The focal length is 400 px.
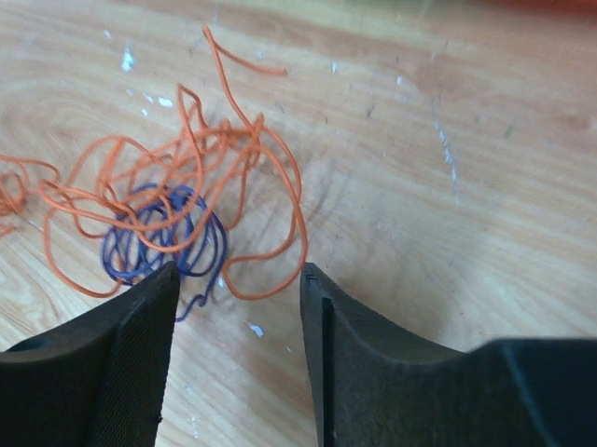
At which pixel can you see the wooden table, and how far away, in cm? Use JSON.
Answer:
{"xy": [471, 186], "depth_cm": 15.6}

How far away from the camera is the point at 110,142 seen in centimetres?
20.9

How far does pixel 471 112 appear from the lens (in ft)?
0.530

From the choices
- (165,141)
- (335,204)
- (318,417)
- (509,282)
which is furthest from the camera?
(165,141)

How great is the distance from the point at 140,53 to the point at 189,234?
11.4 cm

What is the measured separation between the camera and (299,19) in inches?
7.54

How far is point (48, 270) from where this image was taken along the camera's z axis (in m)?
0.203

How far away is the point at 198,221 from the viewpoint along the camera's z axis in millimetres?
182

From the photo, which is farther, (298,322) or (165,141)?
(165,141)

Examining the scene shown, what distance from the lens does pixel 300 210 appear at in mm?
171

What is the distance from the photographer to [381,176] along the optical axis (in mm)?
166

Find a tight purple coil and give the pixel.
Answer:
(186, 273)

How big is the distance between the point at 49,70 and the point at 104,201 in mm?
119

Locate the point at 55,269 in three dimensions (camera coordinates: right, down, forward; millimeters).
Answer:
(-129, 25, 200)

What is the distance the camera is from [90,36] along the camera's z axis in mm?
231

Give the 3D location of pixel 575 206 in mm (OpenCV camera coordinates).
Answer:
(94, -6, 146)

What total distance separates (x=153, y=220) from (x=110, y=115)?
77mm

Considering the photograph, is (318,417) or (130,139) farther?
(130,139)

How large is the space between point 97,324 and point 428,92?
0.148m
